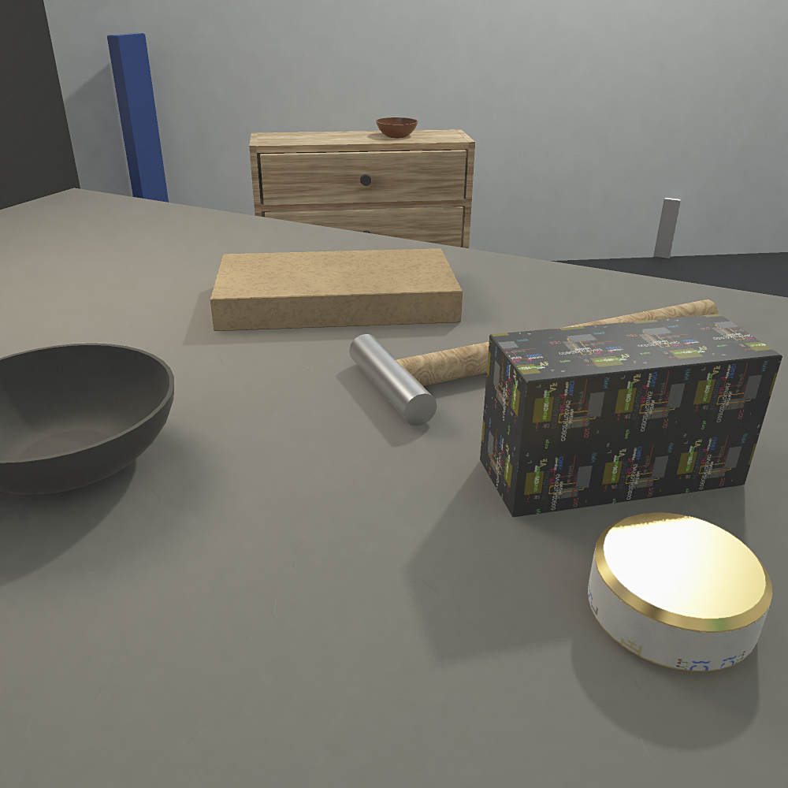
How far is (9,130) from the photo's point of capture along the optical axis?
1017 mm

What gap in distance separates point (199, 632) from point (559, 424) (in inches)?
8.88

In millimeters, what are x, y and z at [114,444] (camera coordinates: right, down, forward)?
(-165, 30, 444)

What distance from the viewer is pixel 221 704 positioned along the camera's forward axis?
1.123 ft

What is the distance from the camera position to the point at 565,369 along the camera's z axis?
426mm

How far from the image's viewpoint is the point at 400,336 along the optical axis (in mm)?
687

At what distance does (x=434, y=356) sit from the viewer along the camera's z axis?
59.5 cm

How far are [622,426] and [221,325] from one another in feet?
1.288

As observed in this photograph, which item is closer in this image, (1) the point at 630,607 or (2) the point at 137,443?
(1) the point at 630,607

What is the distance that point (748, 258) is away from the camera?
3218 millimetres

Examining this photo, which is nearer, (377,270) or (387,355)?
(387,355)

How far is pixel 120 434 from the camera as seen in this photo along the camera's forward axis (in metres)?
0.445

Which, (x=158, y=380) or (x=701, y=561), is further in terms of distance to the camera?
(x=158, y=380)

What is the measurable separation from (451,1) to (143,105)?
113.3 cm

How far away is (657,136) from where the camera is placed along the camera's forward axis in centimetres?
297.2

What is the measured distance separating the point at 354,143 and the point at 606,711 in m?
1.644

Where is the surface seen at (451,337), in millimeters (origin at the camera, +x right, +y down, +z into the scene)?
(52, -52, 685)
